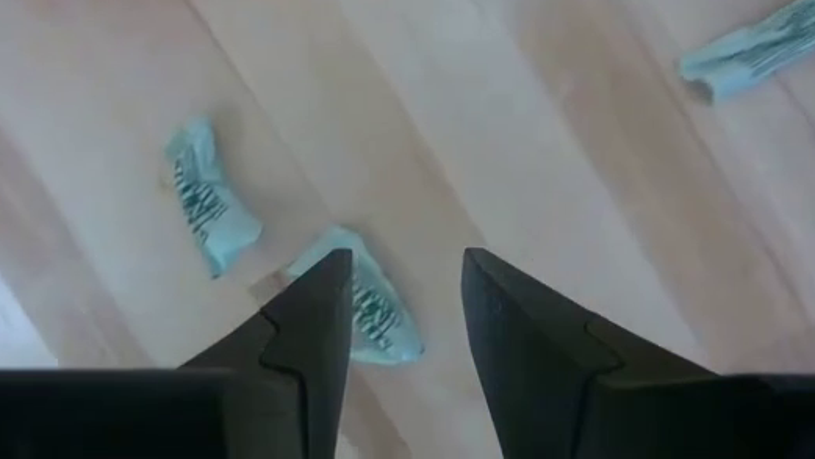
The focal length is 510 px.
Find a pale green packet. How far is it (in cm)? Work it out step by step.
Location: (224, 224)
Opposite edges: (182, 130), (238, 254)
Size in pixels = √((238 - 182)² + (254 - 130)²) = 136 px
True size ≈ 5.2 cm
Depth = focal length × true size / size in pixels = 510 × 5.2 / 136 = 19.5 cm
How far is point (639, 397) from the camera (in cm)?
5.0
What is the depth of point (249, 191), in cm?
19.2
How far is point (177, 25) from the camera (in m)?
0.187
